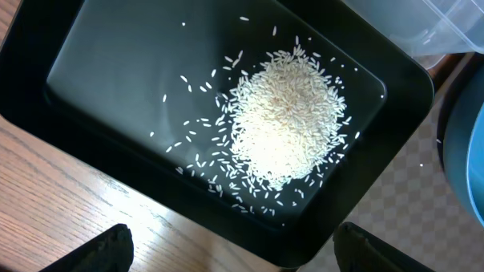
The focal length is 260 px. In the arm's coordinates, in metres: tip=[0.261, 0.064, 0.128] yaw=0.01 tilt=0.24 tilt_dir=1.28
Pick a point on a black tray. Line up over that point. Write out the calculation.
Black tray: at (84, 103)
Going straight down, the gripper lands at: (219, 149)
Offset right in the picture ≈ -0.111 m
Offset up in the picture ≈ 0.039 m
Picture right, in the arm's axes = (cos(yaw), sin(yaw)) = (cos(0.01), sin(0.01)) = (1.000, 0.010)
Picture up, in the arm's axes = (-sin(yaw), cos(yaw)) = (-0.010, 1.000)
Move = offset right × picture right + offset up × picture up = -0.111 × (1.000, 0.010) + 0.039 × (-0.010, 1.000) = (-0.111, 0.038) m
Goal = tip + move = (0.261, 0.064) + (-0.111, 0.038) = (0.150, 0.102) m
Distance to move = √((-0.111)² + 0.038²) = 0.117 m
Lined up before moving (within 0.02 m)? 0.117 ≥ 0.02, so no
